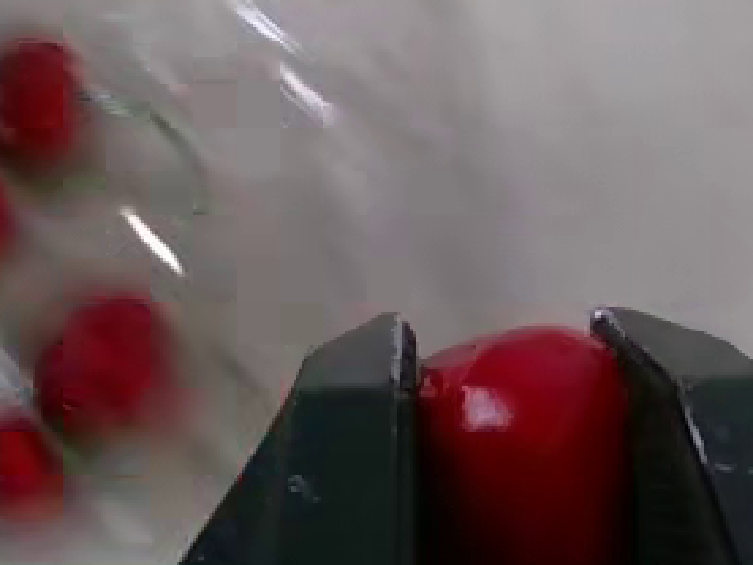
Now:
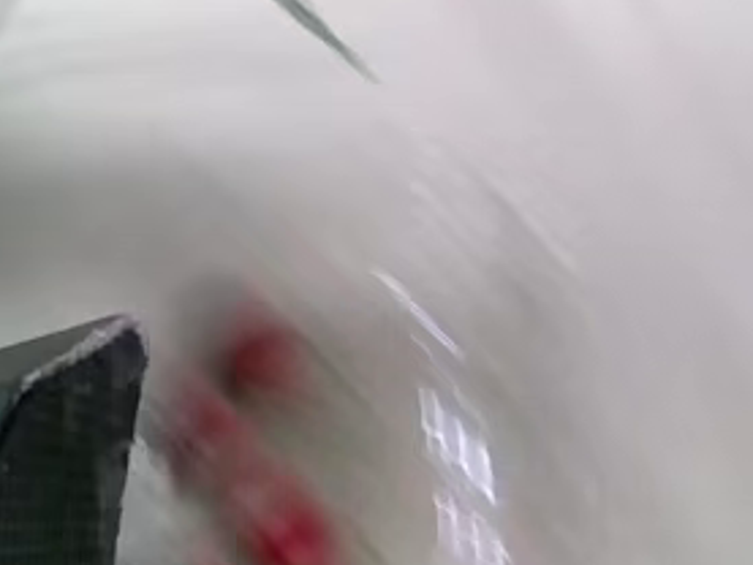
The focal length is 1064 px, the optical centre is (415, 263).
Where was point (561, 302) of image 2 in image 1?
[500, 32]
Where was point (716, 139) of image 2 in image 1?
out of view
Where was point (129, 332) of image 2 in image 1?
on the gripper
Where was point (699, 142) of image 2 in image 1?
out of view
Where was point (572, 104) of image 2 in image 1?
out of view
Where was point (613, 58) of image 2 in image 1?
out of view
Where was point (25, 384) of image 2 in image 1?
on the gripper
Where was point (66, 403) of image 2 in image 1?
on the gripper
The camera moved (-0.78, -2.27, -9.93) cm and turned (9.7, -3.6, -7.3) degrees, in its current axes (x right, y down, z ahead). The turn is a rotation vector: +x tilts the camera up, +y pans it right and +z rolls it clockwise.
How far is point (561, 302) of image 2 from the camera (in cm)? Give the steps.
In image 1: (500, 32)
Lens distortion: small
Without the rotation = (500, 32) rotated by (-9.7, 3.6, 7.3) degrees = (582, 231)
Shift in y = 231 - 302 = -71 px
Pixels from centre = 231 - 263 = -32 px
Depth = (focal length × move down - pixels from centre × move ahead) / shift = (1064 × (-2.27) - (-32) × (-9.93)) / (-71) = (-2415.28 - 317.76) / (-71) = -2733.04 / (-71) = 38.5 cm
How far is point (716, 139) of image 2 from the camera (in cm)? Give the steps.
In image 1: out of view, so can't triangulate
Estimated depth ≈ 44.0 cm
